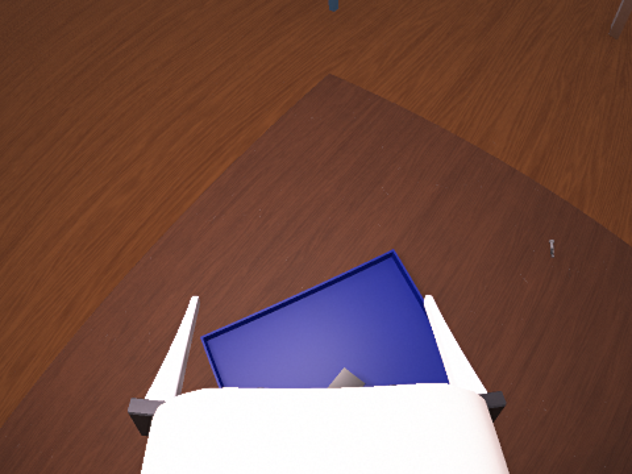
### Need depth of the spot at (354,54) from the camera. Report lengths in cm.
161.6 centimeters

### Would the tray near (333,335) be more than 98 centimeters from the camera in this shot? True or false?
false

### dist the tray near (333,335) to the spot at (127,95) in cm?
161.8 centimeters

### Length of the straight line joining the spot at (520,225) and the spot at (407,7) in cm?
169.3 centimeters

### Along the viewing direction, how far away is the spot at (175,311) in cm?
51.1 centimeters

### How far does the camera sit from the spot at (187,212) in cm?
58.0 centimeters

